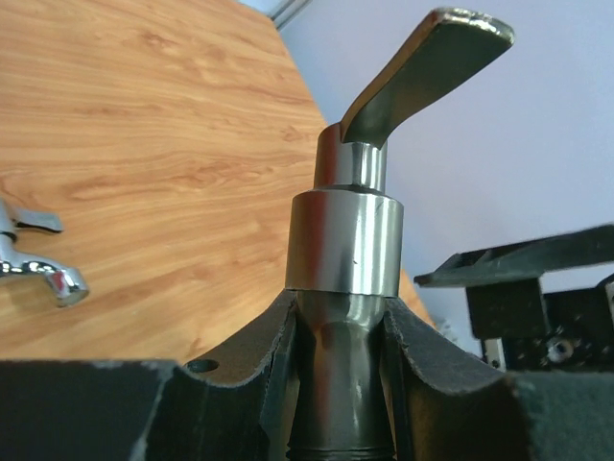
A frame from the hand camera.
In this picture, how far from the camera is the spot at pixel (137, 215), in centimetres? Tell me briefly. Estimated at 38.3 cm.
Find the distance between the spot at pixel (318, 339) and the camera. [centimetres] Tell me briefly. 10.3 cm.
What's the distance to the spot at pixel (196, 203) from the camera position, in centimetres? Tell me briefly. Maybe 44.6 cm.
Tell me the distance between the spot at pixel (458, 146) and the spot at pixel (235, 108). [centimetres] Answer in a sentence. My estimate is 41.4 cm.
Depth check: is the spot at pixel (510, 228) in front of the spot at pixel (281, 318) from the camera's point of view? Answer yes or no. No.
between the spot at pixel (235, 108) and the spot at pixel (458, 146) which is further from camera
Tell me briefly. The spot at pixel (458, 146), by depth.
